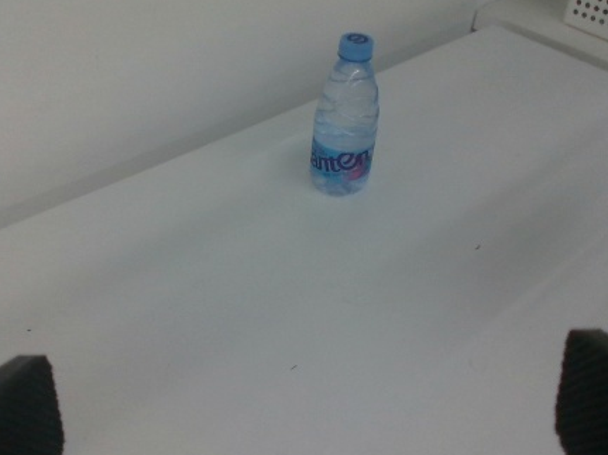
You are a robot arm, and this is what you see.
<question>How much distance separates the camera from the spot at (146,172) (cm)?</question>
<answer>Roughly 68.3 centimeters.</answer>
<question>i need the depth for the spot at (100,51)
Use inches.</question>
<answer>Roughly 24.8 inches.</answer>
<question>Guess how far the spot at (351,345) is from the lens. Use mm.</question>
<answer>Roughly 529 millimeters.</answer>
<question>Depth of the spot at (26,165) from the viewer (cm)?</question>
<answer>Roughly 64.8 centimeters.</answer>
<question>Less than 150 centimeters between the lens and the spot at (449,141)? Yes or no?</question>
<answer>Yes.</answer>
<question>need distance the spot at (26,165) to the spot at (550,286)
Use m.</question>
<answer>Roughly 0.524 meters.</answer>
